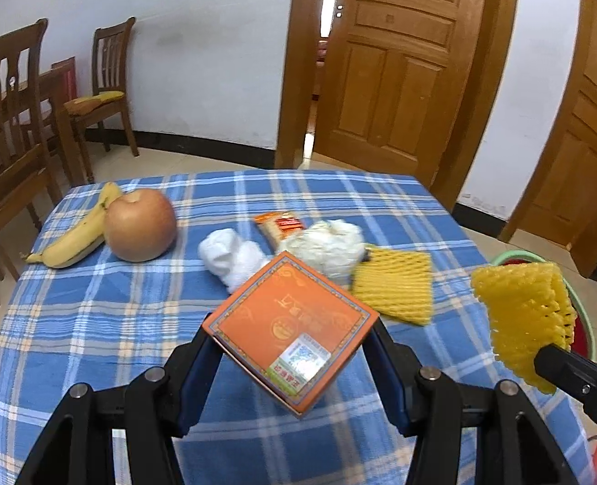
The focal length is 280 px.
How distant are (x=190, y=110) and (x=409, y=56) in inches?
48.76

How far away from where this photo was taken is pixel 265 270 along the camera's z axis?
0.329ft

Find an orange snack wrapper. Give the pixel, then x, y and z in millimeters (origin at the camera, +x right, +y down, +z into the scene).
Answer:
[282,225], at (-16, -16, 274)

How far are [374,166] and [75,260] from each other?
5.297 feet

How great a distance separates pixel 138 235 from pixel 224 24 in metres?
1.37

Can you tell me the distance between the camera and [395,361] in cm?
8.2

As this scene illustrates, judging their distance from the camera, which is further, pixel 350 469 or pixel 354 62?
pixel 354 62

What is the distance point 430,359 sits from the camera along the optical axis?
201mm

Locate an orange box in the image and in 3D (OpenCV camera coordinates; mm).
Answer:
[291, 328], at (-2, 27, 86)

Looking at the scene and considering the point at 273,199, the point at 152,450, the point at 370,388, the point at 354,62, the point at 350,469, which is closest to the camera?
the point at 152,450

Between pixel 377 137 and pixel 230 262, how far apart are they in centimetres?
153.2

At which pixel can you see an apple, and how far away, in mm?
(140, 230), 211 mm

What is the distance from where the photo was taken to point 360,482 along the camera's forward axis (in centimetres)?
12.7

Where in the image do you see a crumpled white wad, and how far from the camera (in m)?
(327, 241), 0.174 m

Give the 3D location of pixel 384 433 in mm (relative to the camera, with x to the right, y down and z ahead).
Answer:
(59, 130, 154)

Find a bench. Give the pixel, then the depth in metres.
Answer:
[117,310], 0.197 metres

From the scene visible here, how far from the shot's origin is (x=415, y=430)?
0.06 metres

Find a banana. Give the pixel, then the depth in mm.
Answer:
(76, 237), 214 mm

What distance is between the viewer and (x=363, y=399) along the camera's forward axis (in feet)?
0.57

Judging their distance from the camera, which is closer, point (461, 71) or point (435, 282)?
point (435, 282)

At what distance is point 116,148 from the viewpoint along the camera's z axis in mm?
1630

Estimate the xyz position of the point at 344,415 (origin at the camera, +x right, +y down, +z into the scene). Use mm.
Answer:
(31, 117, 164)

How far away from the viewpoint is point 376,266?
264mm
